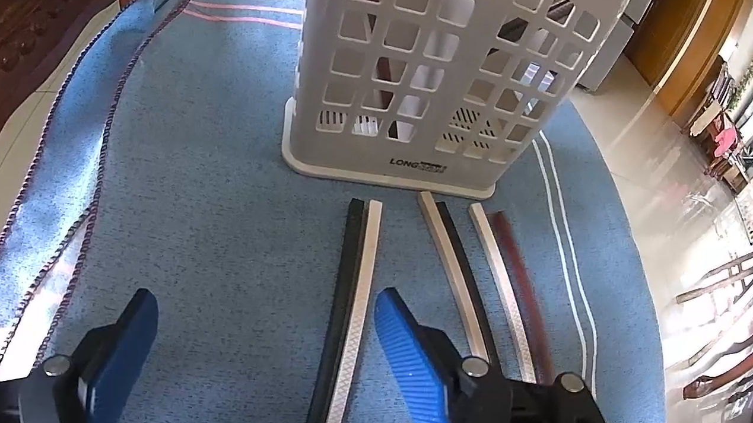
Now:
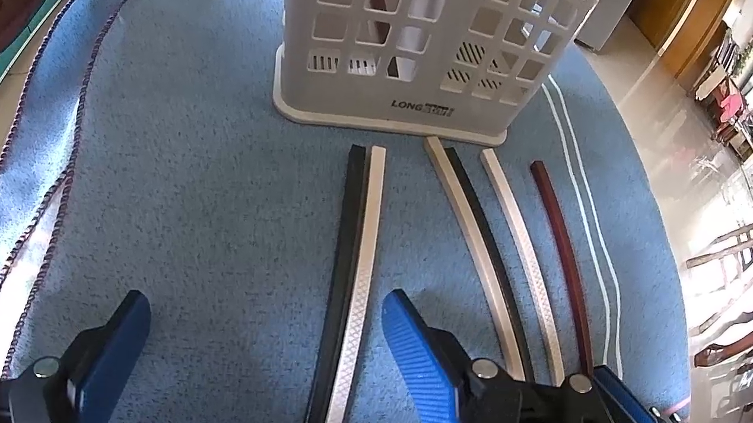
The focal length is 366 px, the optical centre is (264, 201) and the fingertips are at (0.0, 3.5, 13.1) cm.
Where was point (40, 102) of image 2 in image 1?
[61, 136]
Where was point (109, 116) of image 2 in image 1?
[130, 159]
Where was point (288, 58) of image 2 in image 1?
[299, 117]
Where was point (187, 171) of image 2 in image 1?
[202, 215]
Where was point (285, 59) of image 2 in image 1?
[296, 117]
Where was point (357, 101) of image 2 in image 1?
[359, 158]
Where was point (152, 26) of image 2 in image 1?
[170, 73]
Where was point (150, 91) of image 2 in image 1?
[168, 138]
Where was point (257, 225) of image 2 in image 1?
[264, 269]
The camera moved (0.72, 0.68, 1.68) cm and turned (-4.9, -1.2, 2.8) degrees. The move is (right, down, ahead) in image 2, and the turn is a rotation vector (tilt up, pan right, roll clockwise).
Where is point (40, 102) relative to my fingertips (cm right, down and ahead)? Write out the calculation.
Same point in image 1: (61, 136)
Lens distortion: too large to triangulate
Estimated depth ~ 16.2 cm
Right of the camera ~ -11.9 cm
Down from the camera ~ -5.2 cm
Offset = (right, down, depth) - fingertips = (-11.9, -5.2, 16.2) - (0.0, 3.5, 13.1) = (-11.9, -8.7, 3.1) cm
Is that point where the fingertips would close? no
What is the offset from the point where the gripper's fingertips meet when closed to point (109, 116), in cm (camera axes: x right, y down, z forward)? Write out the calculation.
Same point in image 1: (130, 159)
Lens distortion: too large to triangulate
Estimated depth ~ 15.7 cm
Right of the camera ~ -7.3 cm
Down from the camera ~ -4.0 cm
Offset = (right, down, depth) - fingertips = (-7.3, -4.0, 15.7) - (0.0, 3.5, 13.1) = (-7.3, -7.5, 2.6) cm
Is that point where the fingertips would close? no
